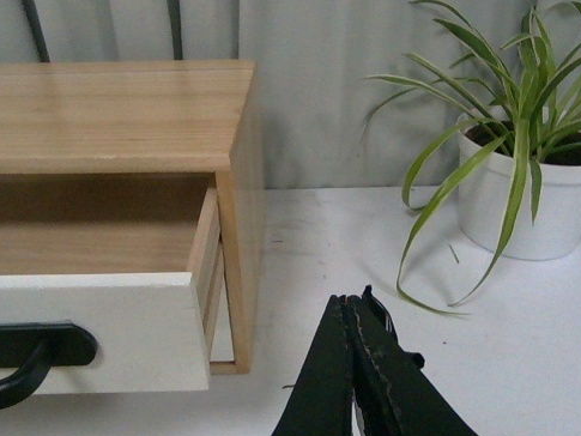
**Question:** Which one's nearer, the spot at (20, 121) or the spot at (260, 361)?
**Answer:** The spot at (20, 121), it seems.

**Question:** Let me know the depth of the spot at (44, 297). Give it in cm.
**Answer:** Its depth is about 22.8 cm.

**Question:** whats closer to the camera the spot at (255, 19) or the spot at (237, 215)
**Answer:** The spot at (237, 215).

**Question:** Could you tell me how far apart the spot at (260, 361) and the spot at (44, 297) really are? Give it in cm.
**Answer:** Approximately 24.8 cm.

